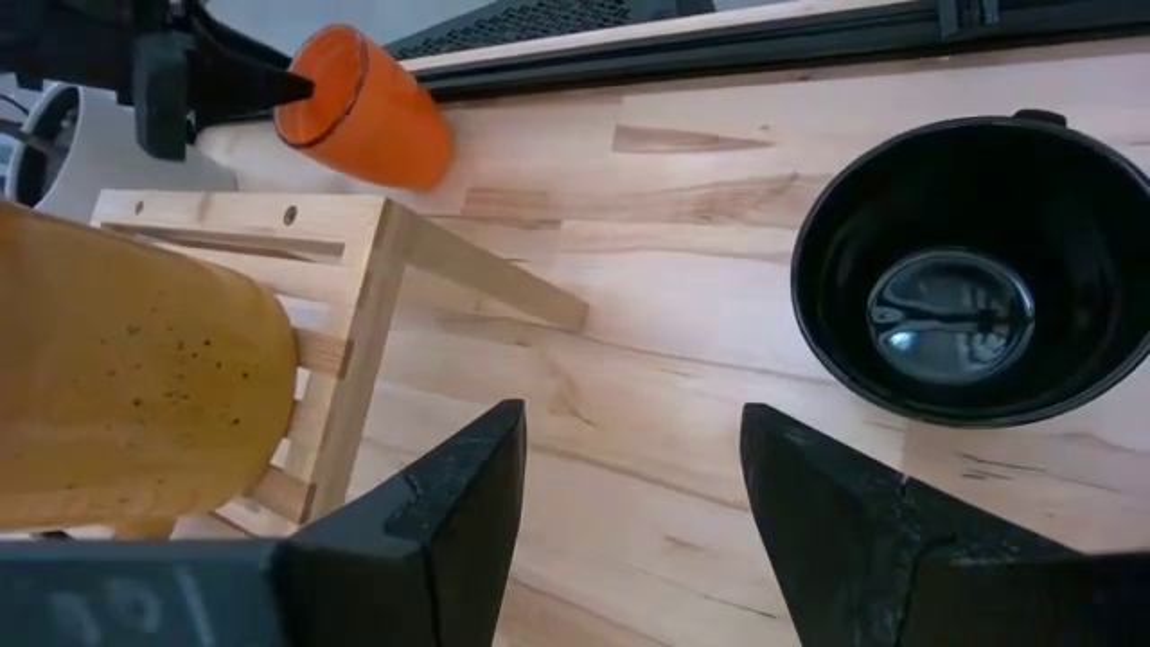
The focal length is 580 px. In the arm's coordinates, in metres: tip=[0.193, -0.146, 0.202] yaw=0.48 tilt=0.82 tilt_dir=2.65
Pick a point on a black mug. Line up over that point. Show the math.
Black mug: at (973, 270)
Spot straight below the gripper: (828, 473)
Offset right in the picture ~ 0.075 m
Offset up in the picture ~ 0.090 m
Picture right, in the arm's axes = (cos(yaw), sin(yaw)) = (cos(0.48), sin(0.48)) = (0.887, 0.462)
Picture up, in the arm's axes = (-sin(yaw), cos(yaw)) = (-0.462, 0.887)
Move = offset right * picture right + offset up * picture up = 0.075 * (0.887, 0.462) + 0.090 * (-0.462, 0.887) = (0.025, 0.114) m
New position = tip + move = (0.193, -0.146) + (0.025, 0.114) = (0.218, -0.032) m
Length of the move = sqrt(0.025**2 + 0.114**2) = 0.117 m
Lined up before the move (within 0.02 m)? 0.117 >= 0.02, so no
